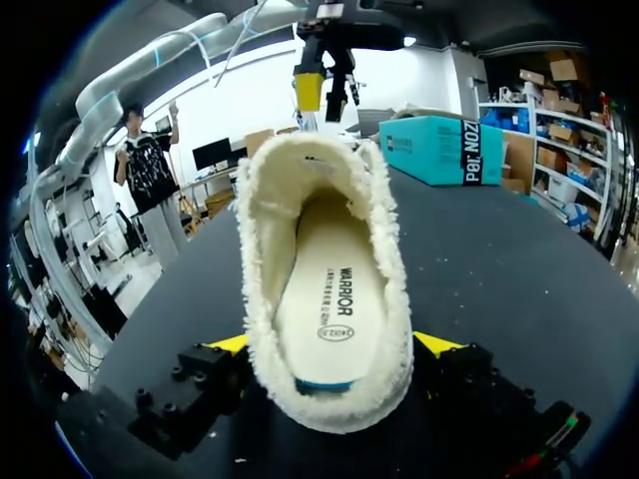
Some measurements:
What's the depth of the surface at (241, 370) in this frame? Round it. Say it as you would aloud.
Eight centimetres
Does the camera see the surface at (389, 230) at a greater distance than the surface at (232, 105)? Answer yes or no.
No
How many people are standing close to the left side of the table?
One person
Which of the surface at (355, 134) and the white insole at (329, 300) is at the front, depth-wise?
The white insole at (329, 300)
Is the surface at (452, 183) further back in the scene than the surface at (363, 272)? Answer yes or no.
Yes
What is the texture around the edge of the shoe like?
It is fluffy and frayed.
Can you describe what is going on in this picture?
A white shoe with a fluffy edge is held between two black and yellow gripper fingers above a dark table. Another gripper hangs over the far side of the table, near a teal box. Behind it is a workspace with a person standing on the left and cluttered shelves on the right.
